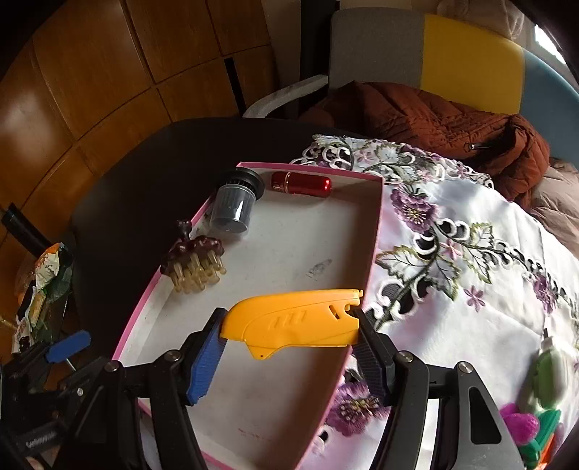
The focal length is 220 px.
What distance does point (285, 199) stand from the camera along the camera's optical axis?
0.847ft

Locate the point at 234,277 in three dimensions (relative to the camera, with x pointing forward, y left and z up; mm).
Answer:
(210, 51, -23)

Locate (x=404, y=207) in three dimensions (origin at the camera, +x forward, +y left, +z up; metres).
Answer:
(0.225, -0.132, 0.052)

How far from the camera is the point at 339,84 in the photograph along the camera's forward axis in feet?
2.226

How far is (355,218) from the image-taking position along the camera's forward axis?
0.737 feet

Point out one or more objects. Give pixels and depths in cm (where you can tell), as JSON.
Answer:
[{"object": "floral white cloth", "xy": [470, 270], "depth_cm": 16.9}, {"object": "brown jacket", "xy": [434, 112], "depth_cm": 42.3}, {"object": "red cylinder", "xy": [302, 183], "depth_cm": 24.1}, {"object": "grey ribbed cap", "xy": [235, 202], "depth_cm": 21.2}, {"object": "pink-rimmed white tray", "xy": [372, 231]}]

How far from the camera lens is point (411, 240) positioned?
0.668 ft

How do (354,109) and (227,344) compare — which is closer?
(227,344)

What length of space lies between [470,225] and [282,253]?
226mm

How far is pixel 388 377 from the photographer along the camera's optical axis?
0.209 ft

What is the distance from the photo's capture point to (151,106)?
62.0 cm

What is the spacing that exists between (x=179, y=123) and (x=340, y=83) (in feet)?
2.039

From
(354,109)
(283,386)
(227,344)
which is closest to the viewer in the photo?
(283,386)

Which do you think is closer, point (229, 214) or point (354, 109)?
point (229, 214)

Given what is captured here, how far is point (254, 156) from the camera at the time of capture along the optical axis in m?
0.338

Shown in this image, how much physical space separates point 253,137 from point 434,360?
0.434 metres

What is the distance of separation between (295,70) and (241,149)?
107.6 centimetres

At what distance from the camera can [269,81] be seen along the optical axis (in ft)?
3.297
